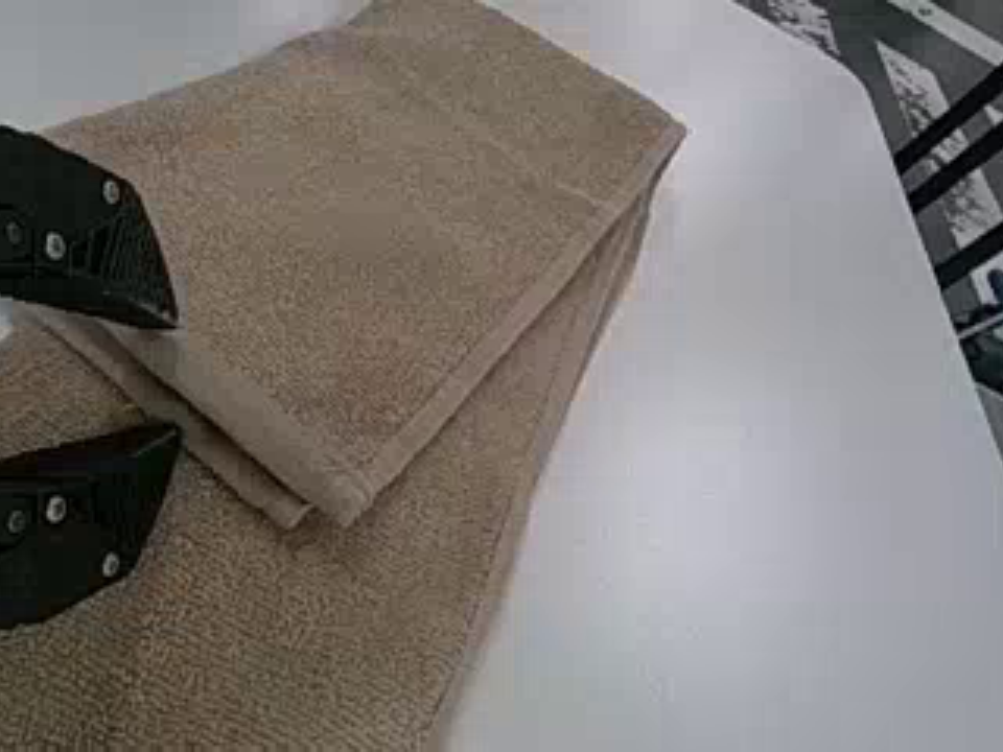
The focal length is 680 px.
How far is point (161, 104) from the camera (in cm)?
26.7
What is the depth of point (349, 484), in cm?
20.0
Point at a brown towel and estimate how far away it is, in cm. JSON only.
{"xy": [390, 180], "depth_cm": 28.6}
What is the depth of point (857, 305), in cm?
39.8
